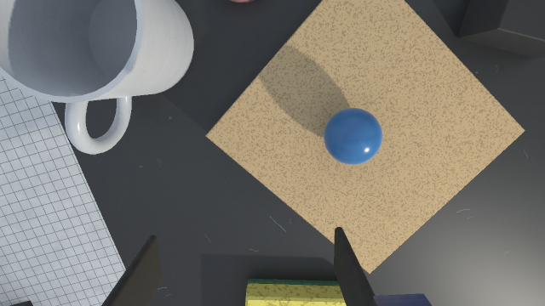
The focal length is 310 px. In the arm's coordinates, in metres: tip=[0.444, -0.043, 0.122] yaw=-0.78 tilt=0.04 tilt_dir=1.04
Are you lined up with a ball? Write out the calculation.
Ball: at (352, 136)
Where the gripper would land: (257, 169)
Gap right in the image ~ 0.063 m
Gap up in the image ~ 0.030 m
Image right, in the arm's axes = (cos(yaw), sin(yaw)) = (cos(-0.78), sin(-0.78)) = (0.711, -0.703)
Image up, in the arm's axes = (-sin(yaw), cos(yaw)) = (0.703, 0.711)
Move = gap right * image right + gap up * image up = 0.063 * (0.711, -0.703) + 0.030 * (0.703, 0.711) = (0.066, -0.023) m
Goal = tip + move = (0.444, -0.043) + (0.066, -0.023) = (0.510, -0.066) m
Distance to move = sqrt(0.066**2 + (-0.023)**2) = 0.070 m
Lined up (within 0.02 m)? 0.070 >= 0.02, so no
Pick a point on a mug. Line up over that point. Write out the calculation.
Mug: at (94, 55)
Where the gripper would land: (257, 169)
Gap right in the image ~ -0.124 m
Gap up in the image ~ 0.091 m
Image right, in the arm's axes = (cos(yaw), sin(yaw)) = (cos(-0.78), sin(-0.78)) = (0.711, -0.703)
Image up, in the arm's axes = (-sin(yaw), cos(yaw)) = (0.703, 0.711)
Move = gap right * image right + gap up * image up = -0.124 * (0.711, -0.703) + 0.091 * (0.703, 0.711) = (-0.024, 0.152) m
Goal = tip + move = (0.444, -0.043) + (-0.024, 0.152) = (0.420, 0.109) m
Distance to move = sqrt((-0.024)**2 + 0.152**2) = 0.154 m
Lined up already (within 0.02 m)? 0.154 >= 0.02, so no
